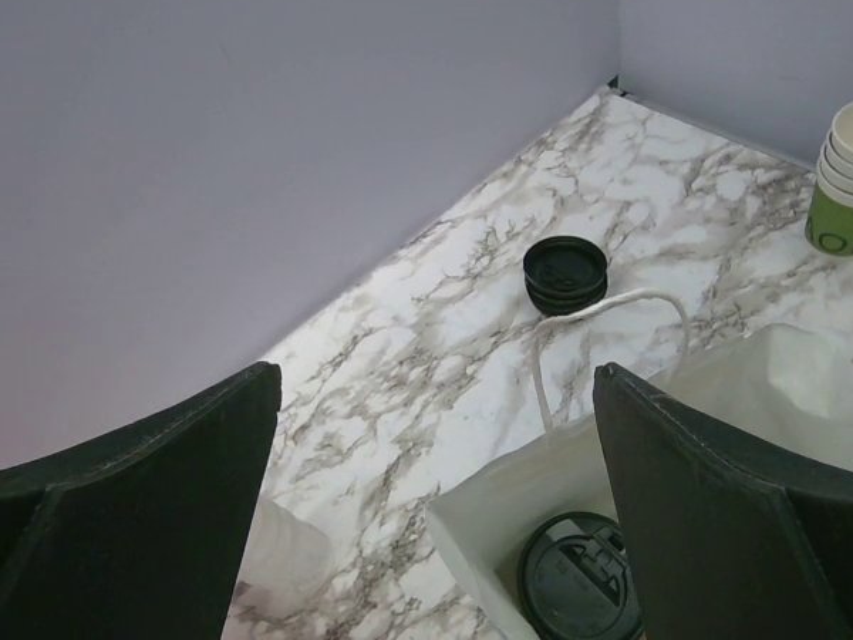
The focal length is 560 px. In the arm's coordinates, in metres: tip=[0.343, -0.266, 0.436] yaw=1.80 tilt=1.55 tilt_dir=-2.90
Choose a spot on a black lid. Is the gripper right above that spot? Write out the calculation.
Black lid: pixel (576, 590)
Going straight down, the gripper lands at: (535, 596)
Offset right in the picture ≈ 0.027 m
Offset up in the picture ≈ 0.002 m
Picture right, in the arm's axes = (cos(yaw), sin(yaw)) = (cos(1.80), sin(1.80)) = (-0.227, 0.974)
Picture up, in the arm's axes = (-sin(yaw), cos(yaw)) = (-0.974, -0.227)
Move = offset right × picture right + offset up × picture up = 0.027 × (-0.227, 0.974) + 0.002 × (-0.974, -0.227) = (-0.008, 0.026) m
Target = tip + move = (0.343, -0.266) + (-0.008, 0.026) = (0.335, -0.240) m
Length of the move = √((-0.008)² + 0.026²) = 0.027 m
Lined up (within 0.02 m)? 0.027 ≥ 0.02, so no
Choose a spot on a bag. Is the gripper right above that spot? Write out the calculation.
Bag: pixel (782, 383)
Going straight down, the gripper lands at: (535, 596)
Offset right in the picture ≈ 0.156 m
Offset up in the picture ≈ 0.083 m
Picture right, in the arm's axes = (cos(yaw), sin(yaw)) = (cos(1.80), sin(1.80)) = (-0.227, 0.974)
Picture up, in the arm's axes = (-sin(yaw), cos(yaw)) = (-0.974, -0.227)
Move = offset right × picture right + offset up × picture up = 0.156 × (-0.227, 0.974) + 0.083 × (-0.974, -0.227) = (-0.116, 0.133) m
Target = tip + move = (0.343, -0.266) + (-0.116, 0.133) = (0.227, -0.133) m
Length of the move = √((-0.116)² + 0.133²) = 0.176 m
Lined up (within 0.02 m)? 0.176 ≥ 0.02, so no
